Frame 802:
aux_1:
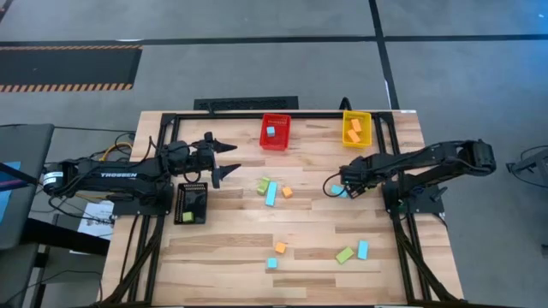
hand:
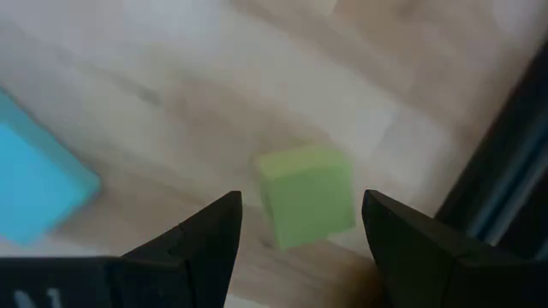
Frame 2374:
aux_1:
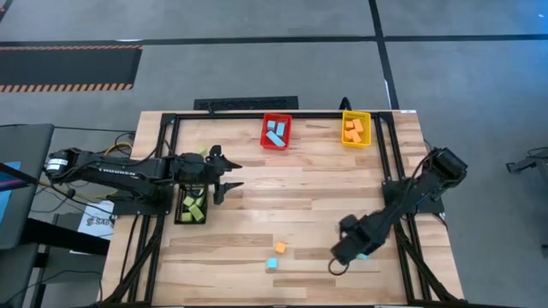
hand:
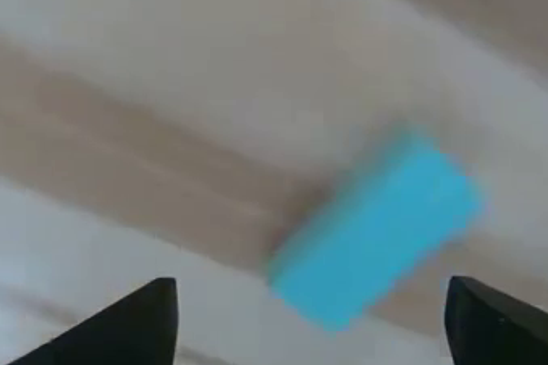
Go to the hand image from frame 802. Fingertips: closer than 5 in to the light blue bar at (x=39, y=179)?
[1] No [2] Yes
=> 2
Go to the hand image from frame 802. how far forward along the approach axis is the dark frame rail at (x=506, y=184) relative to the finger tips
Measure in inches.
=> 0.6 in.
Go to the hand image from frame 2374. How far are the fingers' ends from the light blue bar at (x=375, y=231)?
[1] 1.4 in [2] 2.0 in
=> 1
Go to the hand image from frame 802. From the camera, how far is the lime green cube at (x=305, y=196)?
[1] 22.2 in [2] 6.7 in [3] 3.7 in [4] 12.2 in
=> 3
